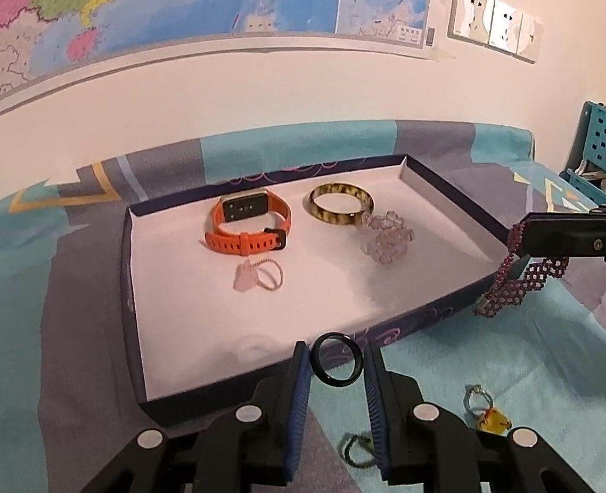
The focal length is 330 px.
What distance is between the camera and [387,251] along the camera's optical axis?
0.250 m

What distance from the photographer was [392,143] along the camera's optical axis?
0.422 m

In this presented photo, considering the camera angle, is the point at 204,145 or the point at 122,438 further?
the point at 204,145

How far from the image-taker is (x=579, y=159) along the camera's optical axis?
666mm

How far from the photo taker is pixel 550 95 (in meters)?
0.509

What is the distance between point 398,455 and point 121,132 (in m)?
0.366

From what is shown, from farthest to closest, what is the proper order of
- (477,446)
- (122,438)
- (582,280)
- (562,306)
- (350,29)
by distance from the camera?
(350,29) → (582,280) → (562,306) → (122,438) → (477,446)

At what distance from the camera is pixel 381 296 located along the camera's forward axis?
22.5cm

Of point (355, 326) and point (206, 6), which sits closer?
point (355, 326)

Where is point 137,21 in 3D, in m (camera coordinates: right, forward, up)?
(-0.170, 0.236, 0.224)

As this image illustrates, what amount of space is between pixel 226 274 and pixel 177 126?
19.4cm

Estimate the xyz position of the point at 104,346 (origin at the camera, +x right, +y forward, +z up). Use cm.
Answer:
(-13.4, 18.2, -6.3)

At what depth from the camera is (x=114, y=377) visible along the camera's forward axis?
0.544 ft

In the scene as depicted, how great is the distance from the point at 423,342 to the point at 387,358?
0.028 m

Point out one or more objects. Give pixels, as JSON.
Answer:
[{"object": "black ring", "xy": [336, 364]}, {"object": "purple beaded bracelet", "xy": [519, 281]}, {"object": "silver ring", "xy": [476, 396]}, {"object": "shallow tray", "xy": [138, 295]}]

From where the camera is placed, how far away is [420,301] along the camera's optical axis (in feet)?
0.730

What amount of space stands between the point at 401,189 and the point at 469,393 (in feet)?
0.776

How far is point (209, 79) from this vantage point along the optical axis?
30.9 centimetres
